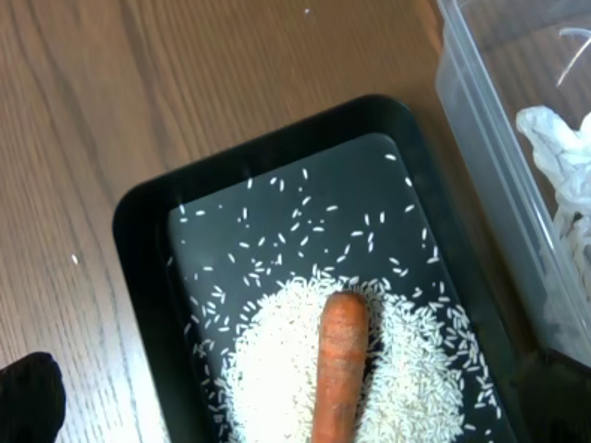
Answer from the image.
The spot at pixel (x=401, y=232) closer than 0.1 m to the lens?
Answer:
Nope
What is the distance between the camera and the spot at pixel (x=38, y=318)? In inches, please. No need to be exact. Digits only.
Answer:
13
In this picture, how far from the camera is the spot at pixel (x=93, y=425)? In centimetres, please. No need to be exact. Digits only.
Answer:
32
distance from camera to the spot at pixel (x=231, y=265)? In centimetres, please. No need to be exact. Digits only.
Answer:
31
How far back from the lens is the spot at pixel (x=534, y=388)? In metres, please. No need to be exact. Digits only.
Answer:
0.09
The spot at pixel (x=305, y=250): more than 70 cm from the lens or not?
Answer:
Nope
